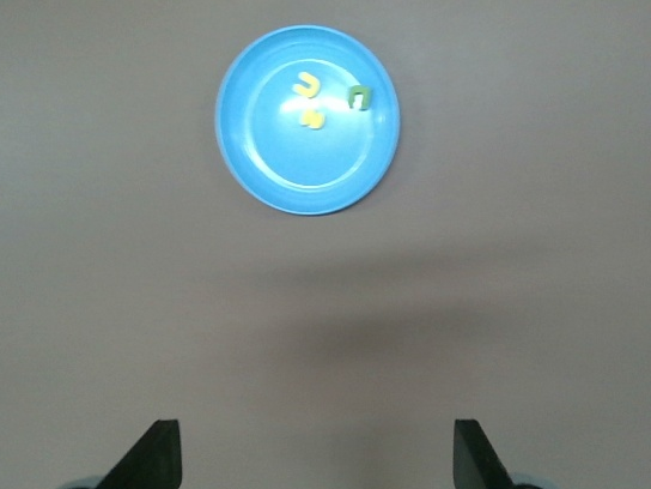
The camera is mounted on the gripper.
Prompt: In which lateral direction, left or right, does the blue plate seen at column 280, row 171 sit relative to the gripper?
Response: left

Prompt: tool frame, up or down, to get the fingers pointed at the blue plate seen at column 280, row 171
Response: up

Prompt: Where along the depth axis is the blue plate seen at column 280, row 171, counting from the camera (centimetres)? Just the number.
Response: 52.7

